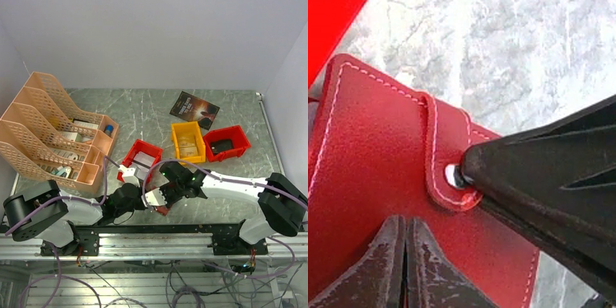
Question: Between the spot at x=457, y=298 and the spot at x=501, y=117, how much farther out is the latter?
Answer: 130 millimeters

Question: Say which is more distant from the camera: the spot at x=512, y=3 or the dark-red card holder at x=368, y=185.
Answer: the spot at x=512, y=3

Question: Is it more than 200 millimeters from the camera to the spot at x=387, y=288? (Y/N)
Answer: N

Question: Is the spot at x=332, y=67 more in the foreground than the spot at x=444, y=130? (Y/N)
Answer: Y

